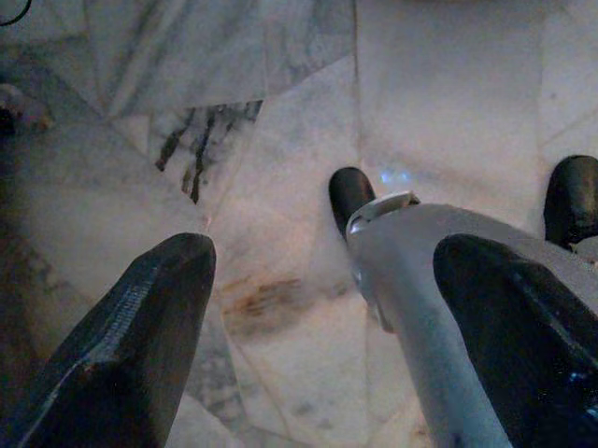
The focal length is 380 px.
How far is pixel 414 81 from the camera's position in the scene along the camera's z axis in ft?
1.918

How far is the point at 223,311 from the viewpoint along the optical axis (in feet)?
2.229

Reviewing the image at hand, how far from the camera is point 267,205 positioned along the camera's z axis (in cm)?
63.8

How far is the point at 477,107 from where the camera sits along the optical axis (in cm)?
58.1

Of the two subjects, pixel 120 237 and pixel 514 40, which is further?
pixel 120 237

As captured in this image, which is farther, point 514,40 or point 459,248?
point 514,40

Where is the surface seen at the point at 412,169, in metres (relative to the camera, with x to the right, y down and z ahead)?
(0.176, -0.084, 0.606)

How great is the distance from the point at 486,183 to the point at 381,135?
181 mm

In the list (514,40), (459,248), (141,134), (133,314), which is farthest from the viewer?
(141,134)

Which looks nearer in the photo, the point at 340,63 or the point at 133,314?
the point at 133,314

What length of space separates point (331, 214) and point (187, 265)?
1.821 feet

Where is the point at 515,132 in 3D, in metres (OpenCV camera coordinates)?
(0.327, -0.138, 0.581)

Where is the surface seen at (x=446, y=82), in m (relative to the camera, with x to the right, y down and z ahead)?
(0.220, -0.214, 0.580)

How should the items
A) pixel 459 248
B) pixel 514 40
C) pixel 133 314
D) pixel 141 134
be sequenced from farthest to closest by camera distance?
pixel 141 134 → pixel 514 40 → pixel 459 248 → pixel 133 314

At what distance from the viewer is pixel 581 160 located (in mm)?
568

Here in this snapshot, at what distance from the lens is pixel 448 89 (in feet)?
1.906

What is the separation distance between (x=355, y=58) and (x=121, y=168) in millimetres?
435

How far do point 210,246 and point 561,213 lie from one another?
62.9 centimetres

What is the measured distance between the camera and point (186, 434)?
0.734 meters

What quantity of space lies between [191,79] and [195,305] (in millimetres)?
609

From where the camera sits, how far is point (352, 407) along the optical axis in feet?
2.232

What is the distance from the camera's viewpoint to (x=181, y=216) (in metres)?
0.660

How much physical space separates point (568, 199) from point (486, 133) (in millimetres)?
154
